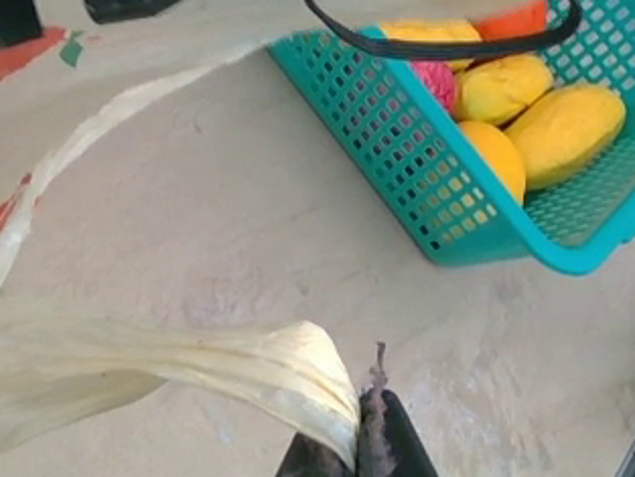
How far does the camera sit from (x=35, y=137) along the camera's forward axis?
339 mm

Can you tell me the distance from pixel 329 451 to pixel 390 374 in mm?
360

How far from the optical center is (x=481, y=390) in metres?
0.46

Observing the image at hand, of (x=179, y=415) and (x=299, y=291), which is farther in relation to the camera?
(x=299, y=291)

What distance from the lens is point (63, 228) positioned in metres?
0.38

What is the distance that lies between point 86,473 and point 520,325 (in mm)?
271

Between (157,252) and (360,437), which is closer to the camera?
(360,437)

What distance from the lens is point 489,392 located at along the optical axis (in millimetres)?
462

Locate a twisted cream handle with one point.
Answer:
[207,374]

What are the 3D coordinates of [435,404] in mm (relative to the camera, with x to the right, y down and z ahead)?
(65, 90, 442)

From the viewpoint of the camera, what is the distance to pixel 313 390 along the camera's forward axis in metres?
0.09

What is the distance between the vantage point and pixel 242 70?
471mm

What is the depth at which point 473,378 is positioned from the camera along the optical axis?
0.46 meters

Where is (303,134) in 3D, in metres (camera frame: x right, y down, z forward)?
(-0.008, -0.063, 0.474)

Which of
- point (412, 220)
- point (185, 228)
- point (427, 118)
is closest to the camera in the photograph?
point (427, 118)

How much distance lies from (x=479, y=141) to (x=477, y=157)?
77mm

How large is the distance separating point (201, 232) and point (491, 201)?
150mm

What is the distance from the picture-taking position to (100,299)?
0.38 metres
